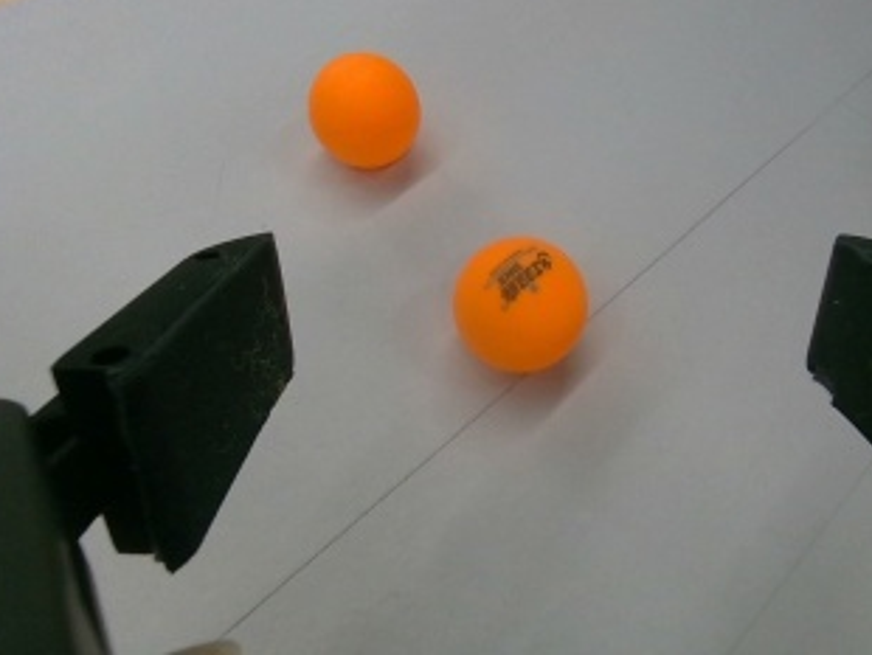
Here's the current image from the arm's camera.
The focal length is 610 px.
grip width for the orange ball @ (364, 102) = 37 mm
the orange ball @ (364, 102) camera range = 208 mm
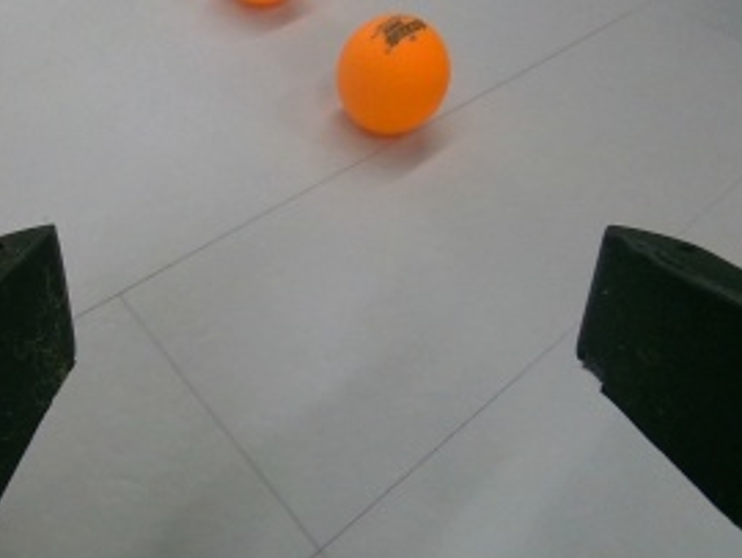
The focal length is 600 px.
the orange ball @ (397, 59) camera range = 194 mm
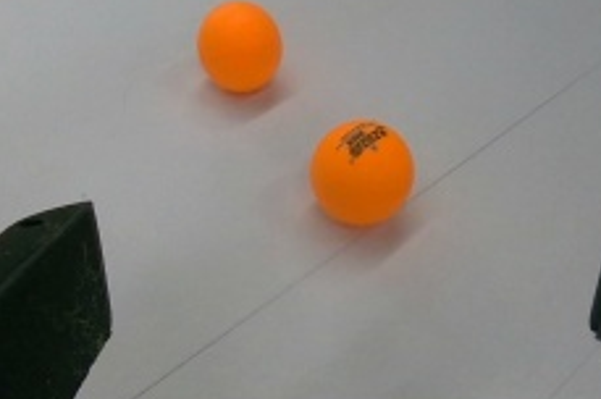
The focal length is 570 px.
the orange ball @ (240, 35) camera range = 253 mm
